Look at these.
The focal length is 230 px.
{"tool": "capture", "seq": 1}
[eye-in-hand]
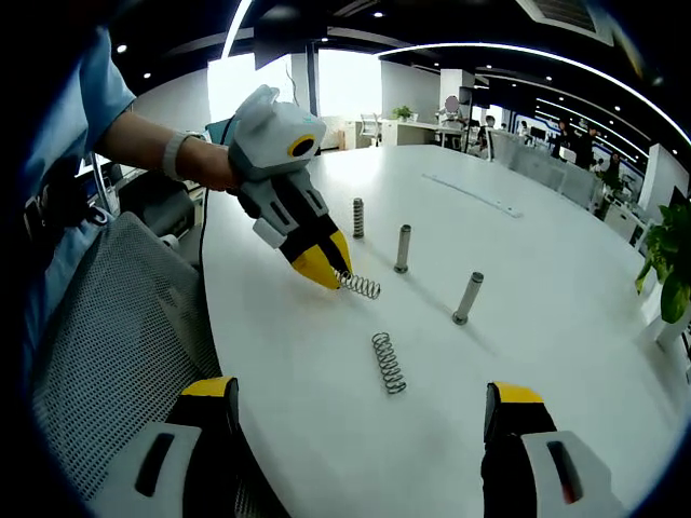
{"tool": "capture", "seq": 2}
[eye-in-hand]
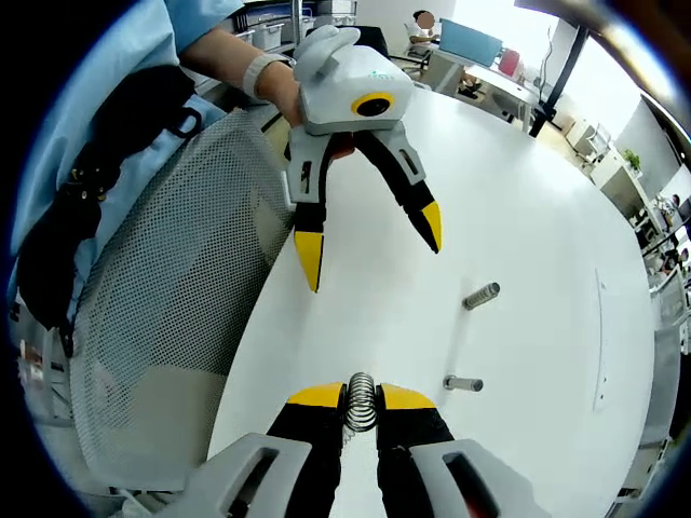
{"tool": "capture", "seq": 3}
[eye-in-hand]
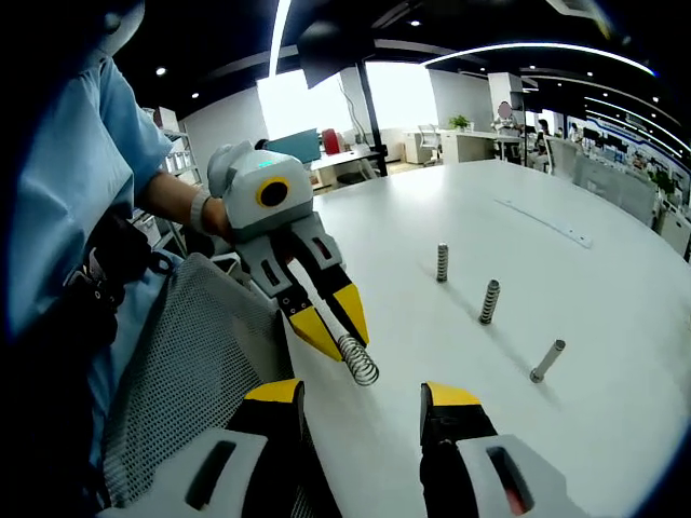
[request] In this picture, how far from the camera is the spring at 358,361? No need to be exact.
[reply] about 14 cm
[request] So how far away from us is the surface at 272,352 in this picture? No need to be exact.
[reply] about 29 cm
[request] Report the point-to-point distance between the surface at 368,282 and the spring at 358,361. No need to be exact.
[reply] about 20 cm
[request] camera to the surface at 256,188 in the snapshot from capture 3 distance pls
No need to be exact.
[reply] about 15 cm
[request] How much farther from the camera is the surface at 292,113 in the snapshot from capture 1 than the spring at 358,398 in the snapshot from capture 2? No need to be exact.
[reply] 5 cm
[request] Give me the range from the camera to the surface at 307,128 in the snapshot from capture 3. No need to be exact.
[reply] about 356 cm
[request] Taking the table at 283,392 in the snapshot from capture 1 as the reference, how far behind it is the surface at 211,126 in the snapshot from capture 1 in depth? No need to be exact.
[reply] about 148 cm
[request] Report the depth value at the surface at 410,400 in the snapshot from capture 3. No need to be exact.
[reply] about 19 cm
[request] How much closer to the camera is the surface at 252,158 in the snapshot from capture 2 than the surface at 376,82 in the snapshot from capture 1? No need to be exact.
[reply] 322 cm
